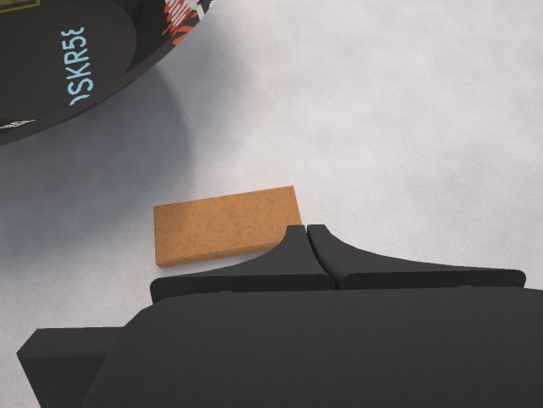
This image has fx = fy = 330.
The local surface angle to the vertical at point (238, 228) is 90°.
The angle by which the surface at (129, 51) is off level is 1°.
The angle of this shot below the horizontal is 67°.
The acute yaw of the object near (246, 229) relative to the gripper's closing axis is 9°.
